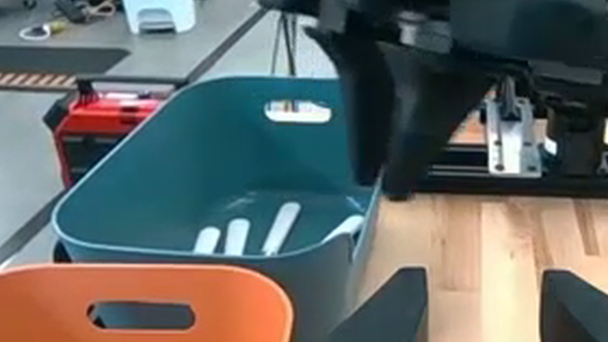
1. Of pixel (x=548, y=1) and pixel (x=148, y=256), which one is farther from the camera?
Pixel (x=148, y=256).
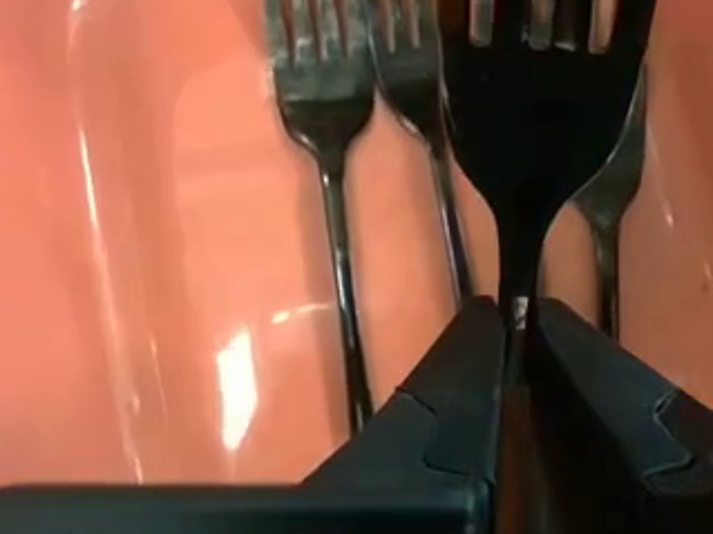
2. Of pixel (x=694, y=423) and pixel (x=338, y=16), which one is farther from the camera?
Pixel (x=338, y=16).
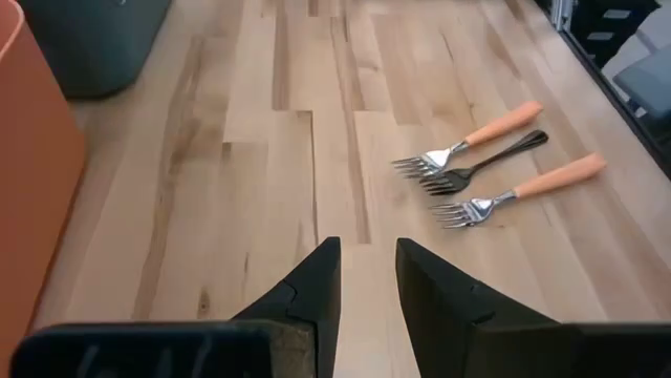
3. Of pixel (x=315, y=269) and pixel (x=34, y=345), which one is farther from the camera?
Pixel (x=315, y=269).
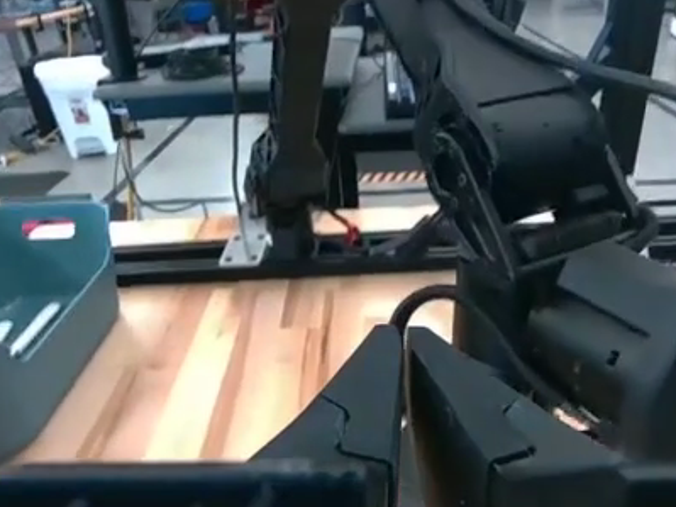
4. Of pixel (x=568, y=236) and pixel (x=338, y=65), which one is farther from the camera?
Pixel (x=338, y=65).
